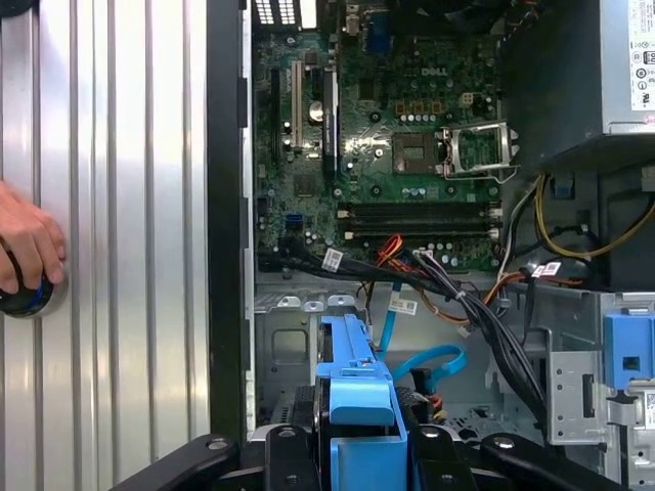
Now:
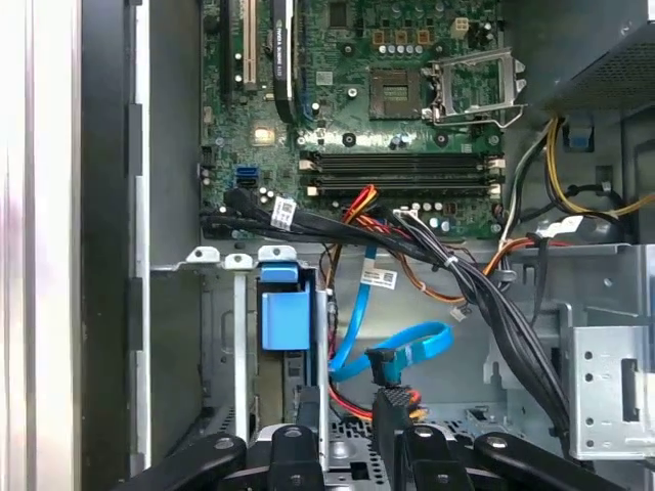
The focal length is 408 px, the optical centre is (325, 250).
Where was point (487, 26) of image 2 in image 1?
[488, 99]
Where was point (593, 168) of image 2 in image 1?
[574, 212]
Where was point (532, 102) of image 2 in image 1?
[524, 165]
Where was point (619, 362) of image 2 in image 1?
[581, 376]
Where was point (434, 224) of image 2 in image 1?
[445, 260]
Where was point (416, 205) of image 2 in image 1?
[431, 245]
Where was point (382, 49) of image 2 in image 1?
[403, 117]
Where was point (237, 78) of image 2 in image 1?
[286, 141]
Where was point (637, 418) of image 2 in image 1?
[593, 415]
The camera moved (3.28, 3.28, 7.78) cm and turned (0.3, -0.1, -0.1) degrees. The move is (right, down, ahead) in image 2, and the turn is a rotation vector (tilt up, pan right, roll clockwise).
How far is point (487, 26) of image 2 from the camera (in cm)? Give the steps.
In image 1: (488, 99)
Lens distortion: small
Corrected for the turn = (488, 99) rotated by (-0.3, 0.1, 0.1) degrees = (489, 102)
Parallax in y = 102 - 26 = 76 px
Pixels from centre = 102 - 250 = -148 px
Depth = (focal length * move down - pixels from centre * move ahead) / parallax = (408 * 3.28 - (-148) * 7.78) / 76 = (1338.24 - (-1151.44)) / 76 = 2489.68 / 76 = 32.8 cm
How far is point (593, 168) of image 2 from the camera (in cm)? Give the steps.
In image 1: (574, 212)
Lens distortion: small
Corrected for the turn = (574, 212) rotated by (-0.3, 0.1, 0.1) degrees = (575, 215)
Parallax in y = 215 - 168 = 47 px
Pixels from centre = 215 - 250 = -35 px
Depth = (focal length * move down - pixels from centre * move ahead) / parallax = (408 * 3.28 - (-35) * 7.78) / 47 = (1338.24 - (-272.3)) / 47 = 1610.54 / 47 = 34.3 cm
